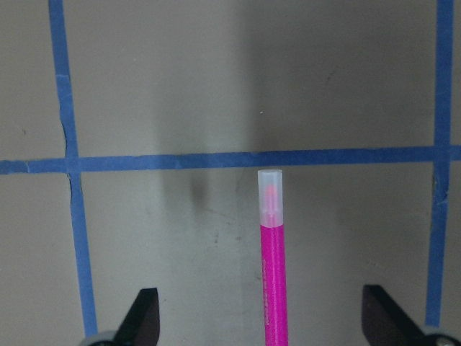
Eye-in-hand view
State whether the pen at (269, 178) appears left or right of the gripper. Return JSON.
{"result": "right"}
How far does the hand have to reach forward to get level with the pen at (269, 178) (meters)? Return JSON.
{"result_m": 0.046}
